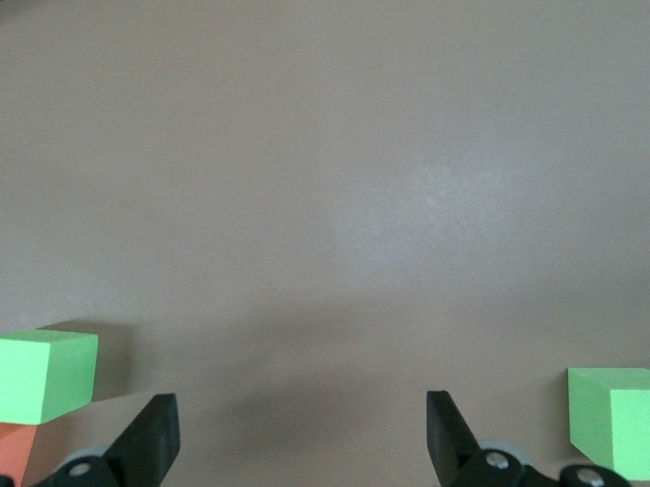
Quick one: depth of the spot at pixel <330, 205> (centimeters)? 35.9 cm.
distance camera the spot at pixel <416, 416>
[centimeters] 34.4 cm.
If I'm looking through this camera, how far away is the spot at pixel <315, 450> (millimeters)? 349 mm.
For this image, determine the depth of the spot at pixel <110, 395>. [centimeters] 36.5 cm.
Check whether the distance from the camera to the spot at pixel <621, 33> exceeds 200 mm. Yes.
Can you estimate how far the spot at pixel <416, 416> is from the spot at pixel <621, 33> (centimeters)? 36.2 cm.
